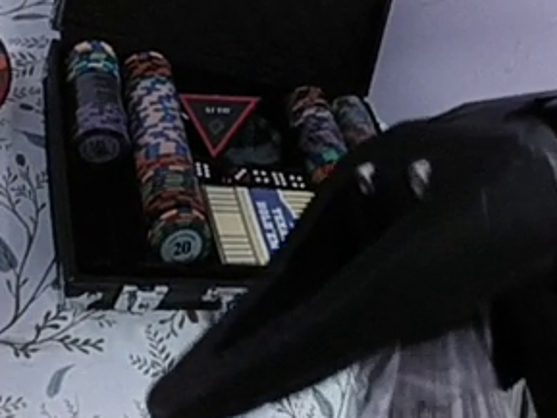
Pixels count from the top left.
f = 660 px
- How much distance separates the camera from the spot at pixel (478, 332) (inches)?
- 4.0 inches
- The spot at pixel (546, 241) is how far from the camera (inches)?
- 3.8 inches
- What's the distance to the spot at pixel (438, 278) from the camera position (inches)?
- 3.9 inches
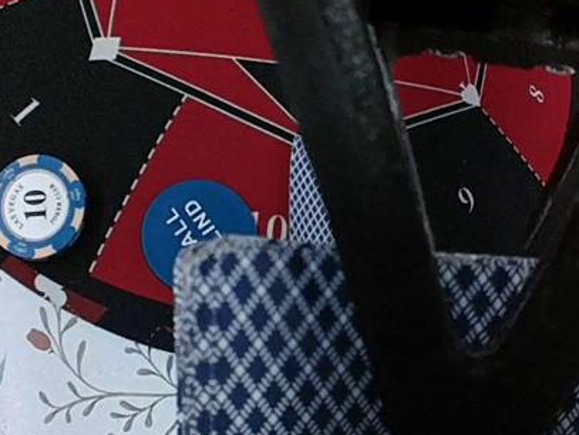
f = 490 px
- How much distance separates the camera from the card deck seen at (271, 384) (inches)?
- 2.2 inches
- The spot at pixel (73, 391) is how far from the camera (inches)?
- 6.8 inches
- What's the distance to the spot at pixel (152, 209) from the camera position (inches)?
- 7.6 inches
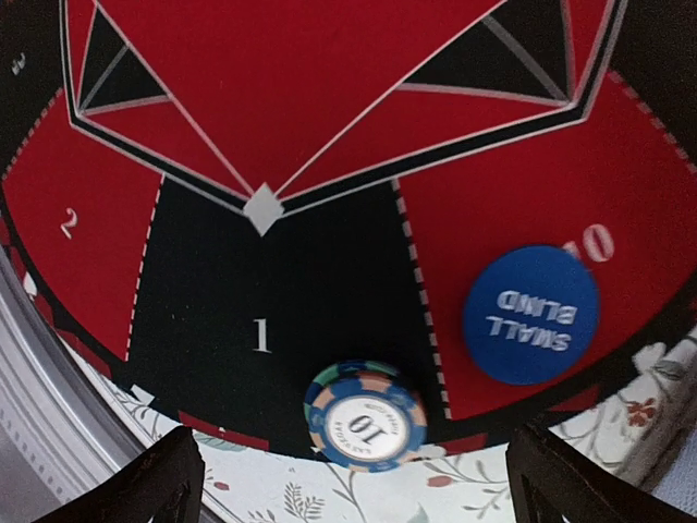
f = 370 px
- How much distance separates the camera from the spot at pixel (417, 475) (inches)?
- 5.2 inches
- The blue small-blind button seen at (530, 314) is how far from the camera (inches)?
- 4.3 inches
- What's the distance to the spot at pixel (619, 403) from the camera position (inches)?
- 4.5 inches
